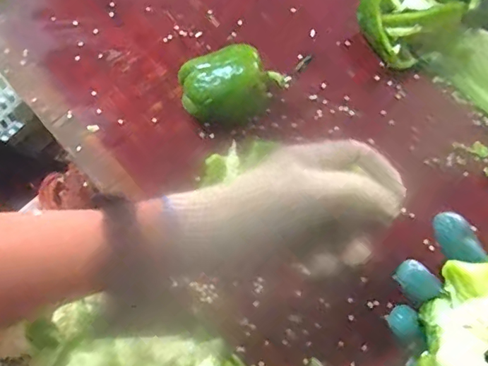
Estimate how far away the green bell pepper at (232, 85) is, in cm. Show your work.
Edges: (178, 83), (287, 83)
Real size ≈ 10.7 cm
Size in the image = 287 − 178 = 109 px
Focal length ≈ 490 px
Depth = focal length × real size / size in the image = 490 × 10.7 / 109 = 48.1 cm
